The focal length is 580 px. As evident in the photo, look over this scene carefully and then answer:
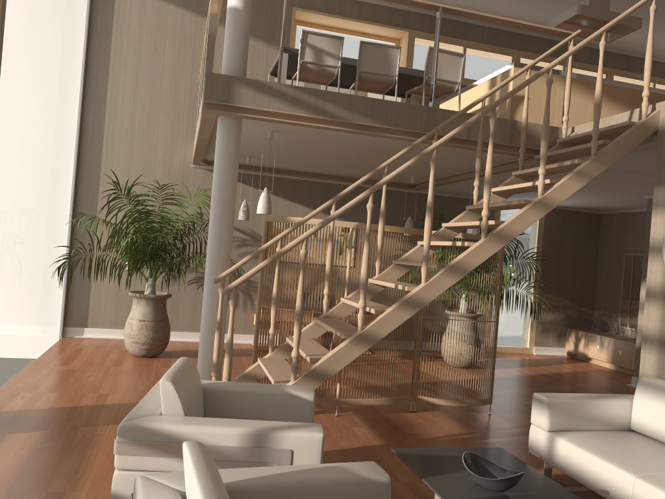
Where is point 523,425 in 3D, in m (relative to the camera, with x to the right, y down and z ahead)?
(1.66, 1.54, 5.03)

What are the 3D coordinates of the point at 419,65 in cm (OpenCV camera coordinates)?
(130, -276, 865)

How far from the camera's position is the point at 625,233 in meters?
9.02

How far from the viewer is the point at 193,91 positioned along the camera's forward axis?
309 inches

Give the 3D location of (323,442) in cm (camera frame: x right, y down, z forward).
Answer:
(-4, 85, 254)

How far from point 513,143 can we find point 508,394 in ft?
8.98

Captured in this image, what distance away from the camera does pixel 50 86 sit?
5.73m

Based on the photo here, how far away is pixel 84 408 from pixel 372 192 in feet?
9.26

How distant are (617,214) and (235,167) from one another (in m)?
7.00

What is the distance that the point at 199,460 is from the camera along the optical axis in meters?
1.68

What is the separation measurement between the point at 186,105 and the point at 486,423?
557 cm

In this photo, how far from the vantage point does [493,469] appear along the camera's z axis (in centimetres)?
288

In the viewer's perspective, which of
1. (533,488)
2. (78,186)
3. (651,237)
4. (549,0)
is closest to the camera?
(533,488)

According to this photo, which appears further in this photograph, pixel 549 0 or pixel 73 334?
pixel 549 0

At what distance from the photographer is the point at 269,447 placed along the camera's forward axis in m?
2.51

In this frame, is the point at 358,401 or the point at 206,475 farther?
the point at 358,401

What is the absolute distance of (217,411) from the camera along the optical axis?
318 cm

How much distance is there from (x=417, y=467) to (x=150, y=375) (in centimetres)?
358

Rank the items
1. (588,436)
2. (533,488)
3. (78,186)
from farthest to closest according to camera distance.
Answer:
(78,186) → (588,436) → (533,488)

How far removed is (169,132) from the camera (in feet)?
25.5

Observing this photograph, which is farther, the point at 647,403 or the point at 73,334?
the point at 73,334

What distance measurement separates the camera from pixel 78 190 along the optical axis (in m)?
7.49

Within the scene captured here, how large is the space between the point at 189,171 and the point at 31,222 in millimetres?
2697
